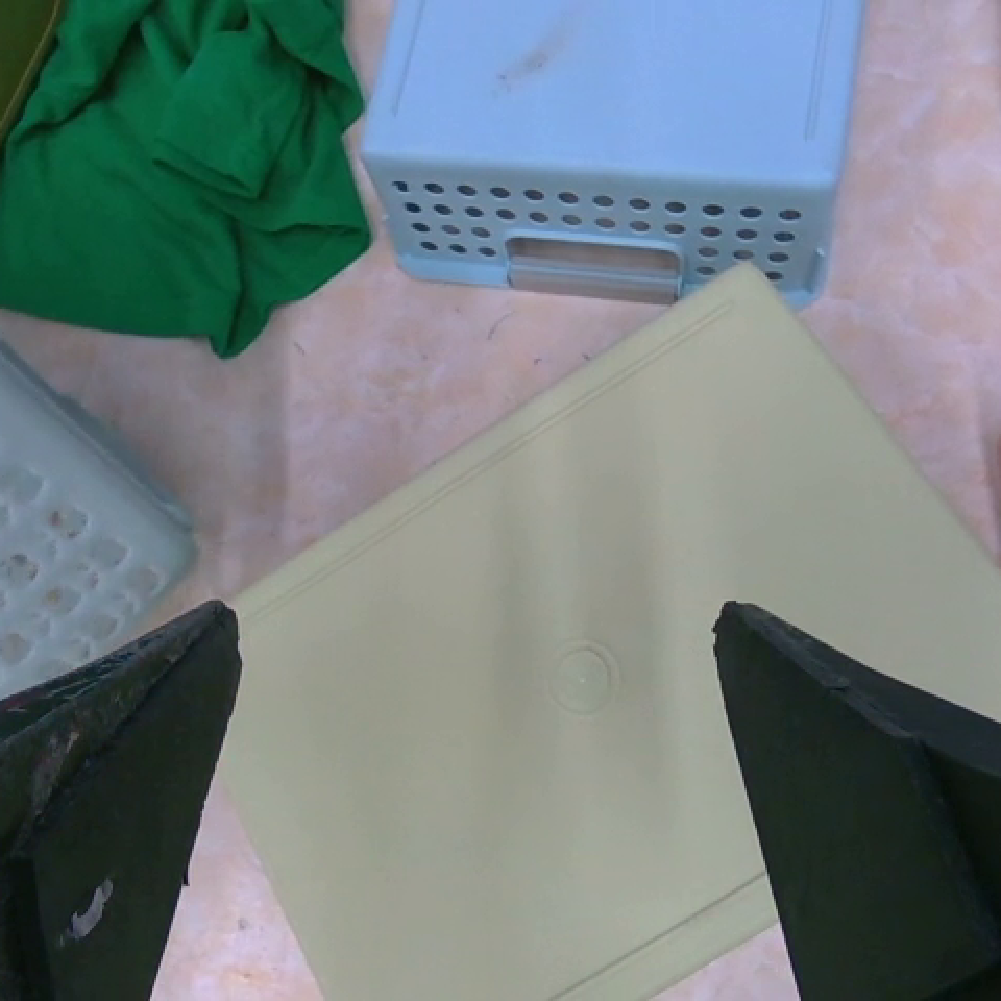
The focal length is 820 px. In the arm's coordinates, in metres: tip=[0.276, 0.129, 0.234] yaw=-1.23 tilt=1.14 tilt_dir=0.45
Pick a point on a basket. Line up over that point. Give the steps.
Basket: pixel (616, 147)
Spot straight below the gripper: (571, 665)
Offset right in the image ≈ 0.022 m
Offset up in the image ≈ 0.194 m
Image right, in the arm's axes = (cos(yaw), sin(yaw)) = (cos(-1.23), sin(-1.23)) = (0.334, -0.942)
Image up, in the arm's axes = (-sin(yaw), cos(yaw)) = (0.942, 0.334)
Move = offset right * image right + offset up * image up = 0.022 * (0.334, -0.942) + 0.194 * (0.942, 0.334) = (0.190, 0.044) m
Target = tip + move = (0.276, 0.129) + (0.190, 0.044) = (0.466, 0.173) m
Length of the move = sqrt(0.190^2 + 0.044^2) = 0.195 m
Lined up already (within 0.02 m)? 0.195 >= 0.02, so no
